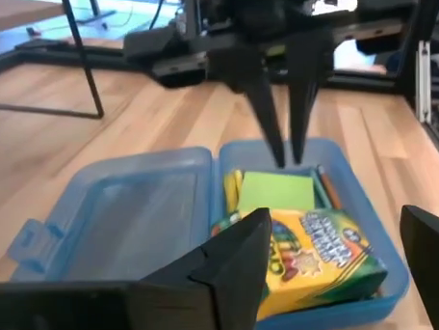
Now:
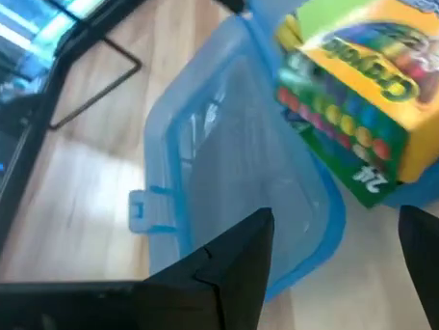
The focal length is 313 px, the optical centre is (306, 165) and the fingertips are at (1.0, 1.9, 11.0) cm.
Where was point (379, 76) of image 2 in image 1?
[271, 255]
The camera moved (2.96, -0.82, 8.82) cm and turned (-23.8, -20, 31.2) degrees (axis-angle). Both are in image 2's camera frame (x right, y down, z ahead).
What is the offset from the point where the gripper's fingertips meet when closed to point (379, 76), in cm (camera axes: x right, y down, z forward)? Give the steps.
Match in image 1: (271, 255)
Lens distortion: small
With the camera's turn undone = (271, 255) rotated by (23.8, 20, -31.2) degrees = (395, 103)
Parallax in y = 103 - 76 = 27 px
Pixels from centre = 103 - 165 = -62 px
Depth = (focal length × move down - pixels from centre × move ahead) / parallax = (313 × (-0.82) - (-62) × 8.82) / 27 = (-256.66 - (-546.84)) / 27 = 290.18 / 27 = 10.7 cm
Right of the camera = (x - centre x) × depth / focal length = (379 - 306) × 10.7 / 313 = 2.5 cm
Down from the camera = (y - centre y) × depth / focal length = (76 - 165) × 10.7 / 313 = -3.0 cm
From the fingertips = (right, down, depth) - fingertips = (2.5, -3.0, 10.7) - (1.0, 1.9, 11.0) = (1.5, -4.9, -0.3) cm
Between the fingers? no
